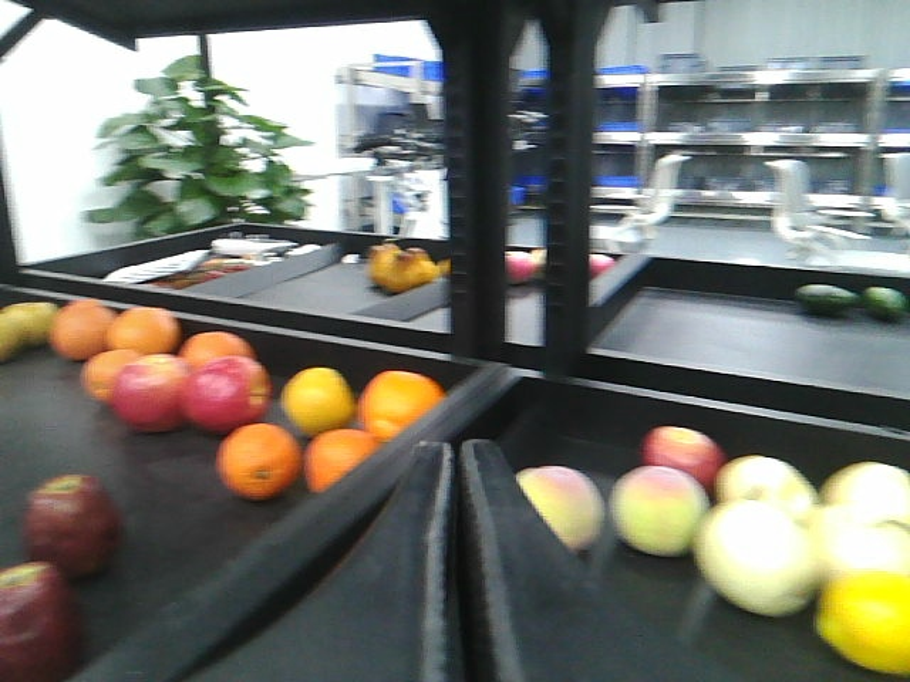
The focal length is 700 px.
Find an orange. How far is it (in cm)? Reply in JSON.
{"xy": [260, 458], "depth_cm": 67.9}
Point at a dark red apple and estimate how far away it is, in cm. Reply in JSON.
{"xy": [74, 526], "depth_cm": 55.7}
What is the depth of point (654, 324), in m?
1.261
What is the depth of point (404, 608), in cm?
7.0
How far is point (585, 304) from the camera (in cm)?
86.6
